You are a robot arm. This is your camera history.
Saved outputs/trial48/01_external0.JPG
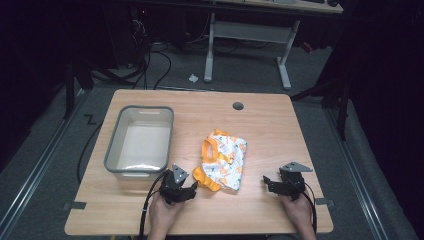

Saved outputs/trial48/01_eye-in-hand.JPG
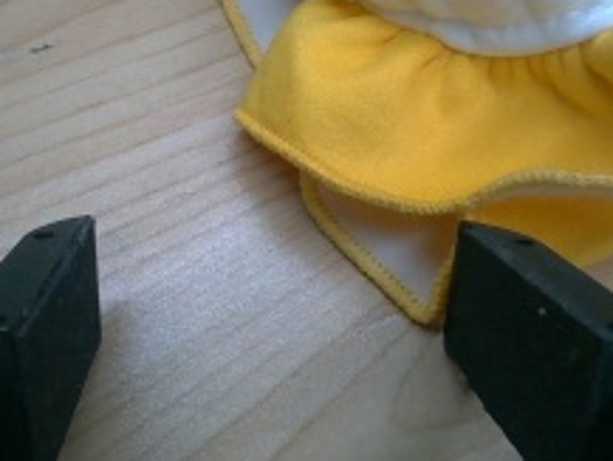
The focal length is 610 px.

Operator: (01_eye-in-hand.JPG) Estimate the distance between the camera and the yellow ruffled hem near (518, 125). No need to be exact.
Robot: 11 centimeters.
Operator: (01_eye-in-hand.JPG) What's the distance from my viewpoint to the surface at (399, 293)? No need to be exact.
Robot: 11 centimeters.
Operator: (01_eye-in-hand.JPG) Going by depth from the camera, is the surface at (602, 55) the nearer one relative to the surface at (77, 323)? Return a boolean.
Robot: False
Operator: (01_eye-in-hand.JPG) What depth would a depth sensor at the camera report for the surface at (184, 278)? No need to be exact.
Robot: 11 centimeters.
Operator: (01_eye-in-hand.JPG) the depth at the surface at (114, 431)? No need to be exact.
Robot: 10 centimeters.
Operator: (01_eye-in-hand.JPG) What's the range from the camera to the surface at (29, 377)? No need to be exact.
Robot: 6 centimeters.
